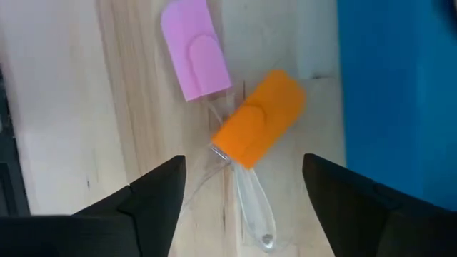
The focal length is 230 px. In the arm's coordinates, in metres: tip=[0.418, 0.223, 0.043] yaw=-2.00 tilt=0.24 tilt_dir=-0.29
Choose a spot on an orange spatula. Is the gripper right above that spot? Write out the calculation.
Orange spatula: pixel (258, 128)
Where the gripper would land: (247, 151)
Offset right in the image ~ 0.007 m
Offset up in the image ~ 0.014 m
Image right, in the arm's axes = (cos(yaw), sin(yaw)) = (cos(-2.00), sin(-2.00)) = (-0.416, -0.909)
Image up, in the arm's axes = (-sin(yaw), cos(yaw)) = (0.909, -0.416)
Move = offset right * image right + offset up * image up = 0.007 * (-0.416, -0.909) + 0.014 * (0.909, -0.416) = (0.010, -0.012) m
Goal = tip + move = (0.418, 0.223) + (0.010, -0.012) = (0.428, 0.211) m
Length of the move = sqrt(0.010**2 + (-0.012)**2) = 0.016 m
Lined up (within 0.02 m)? 0.016 < 0.02, so yes
